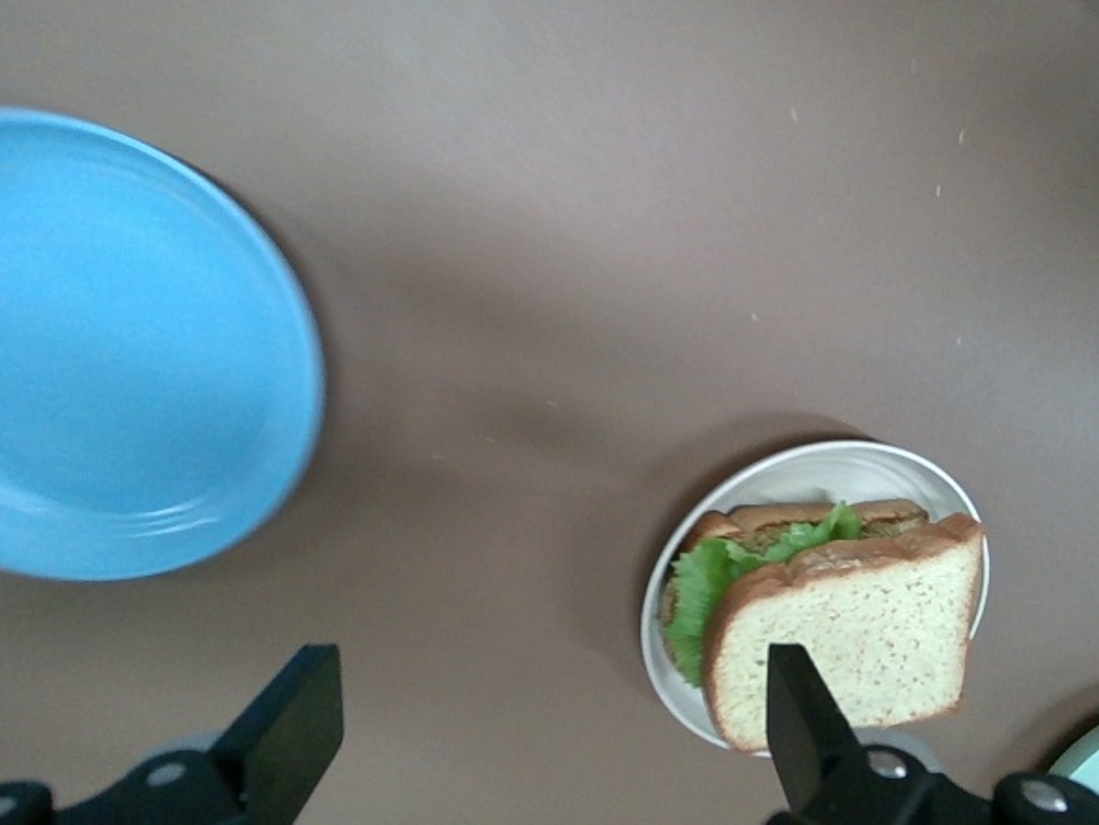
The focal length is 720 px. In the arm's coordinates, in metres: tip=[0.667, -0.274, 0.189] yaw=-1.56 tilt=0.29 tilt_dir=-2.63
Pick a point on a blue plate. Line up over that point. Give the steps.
Blue plate: pixel (162, 360)
Where the gripper would land: (519, 374)
Error right in the image ~ -0.158 m
Error up in the image ~ 0.021 m
Image right, in the arm's axes = (cos(yaw), sin(yaw)) = (cos(-1.56), sin(-1.56)) = (0.011, -1.000)
Image up, in the arm's axes = (-sin(yaw), cos(yaw)) = (1.000, 0.011)
Move = error right * image right + error up * image up = -0.158 * (0.011, -1.000) + 0.021 * (1.000, 0.011) = (0.019, 0.158) m
New position = tip + move = (0.667, -0.274) + (0.019, 0.158) = (0.686, -0.116) m
Length of the move = sqrt(0.019**2 + 0.158**2) = 0.159 m
Already lined up (within 0.02 m)? 0.159 >= 0.02, so no
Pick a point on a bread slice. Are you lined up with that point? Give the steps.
Bread slice: pixel (880, 609)
Where the gripper would land: (519, 374)
Error right in the image ~ 0.167 m
Error up in the image ~ -0.111 m
Image right, in the arm's axes = (cos(yaw), sin(yaw)) = (cos(-1.56), sin(-1.56)) = (0.011, -1.000)
Image up, in the arm's axes = (-sin(yaw), cos(yaw)) = (1.000, 0.011)
Move = error right * image right + error up * image up = 0.167 * (0.011, -1.000) + (-0.111) * (1.000, 0.011) = (-0.109, -0.168) m
New position = tip + move = (0.667, -0.274) + (-0.109, -0.168) = (0.558, -0.442) m
Length of the move = sqrt((-0.109)**2 + (-0.168)**2) = 0.200 m
Lined up (within 0.02 m)? 0.200 >= 0.02, so no
